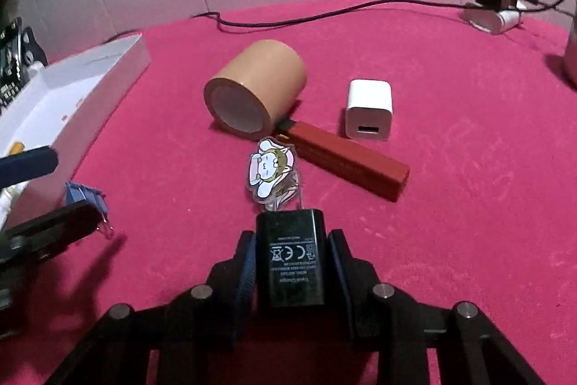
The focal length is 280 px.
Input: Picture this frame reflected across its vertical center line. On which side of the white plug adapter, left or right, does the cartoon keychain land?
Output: Right
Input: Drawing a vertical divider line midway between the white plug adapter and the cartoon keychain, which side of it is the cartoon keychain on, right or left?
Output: Left
